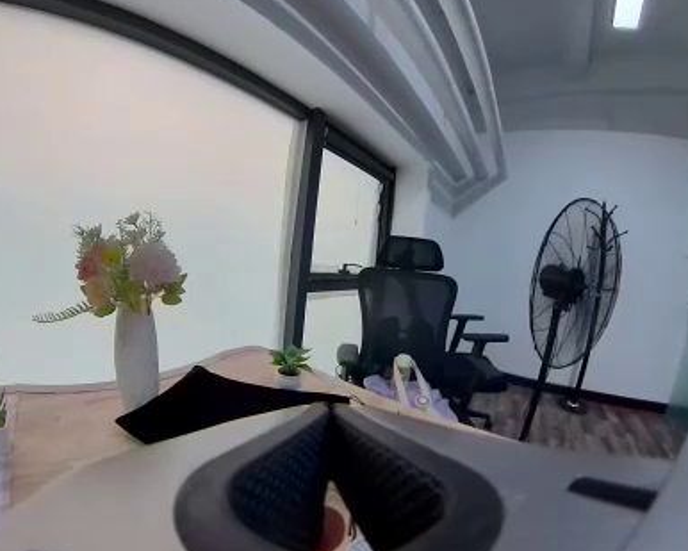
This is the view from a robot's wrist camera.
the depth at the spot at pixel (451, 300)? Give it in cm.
140.5 cm.
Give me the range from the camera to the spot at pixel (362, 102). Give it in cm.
117.9 cm.
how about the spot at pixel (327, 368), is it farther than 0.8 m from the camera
Yes.
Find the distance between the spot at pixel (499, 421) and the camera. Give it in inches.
70.7 in.
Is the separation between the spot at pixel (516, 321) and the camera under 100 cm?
No.
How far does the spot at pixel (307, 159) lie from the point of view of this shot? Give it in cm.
131.1 cm.
